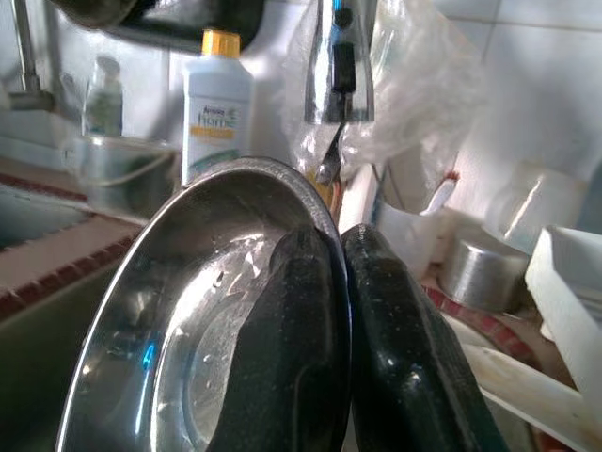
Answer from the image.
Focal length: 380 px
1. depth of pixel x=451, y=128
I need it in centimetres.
32.4
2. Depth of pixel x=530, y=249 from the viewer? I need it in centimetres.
38.7
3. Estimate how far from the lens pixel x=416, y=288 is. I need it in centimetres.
7.0
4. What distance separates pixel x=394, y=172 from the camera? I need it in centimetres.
39.0
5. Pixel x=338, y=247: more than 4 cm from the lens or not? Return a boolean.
true
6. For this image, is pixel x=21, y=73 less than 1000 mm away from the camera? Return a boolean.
true
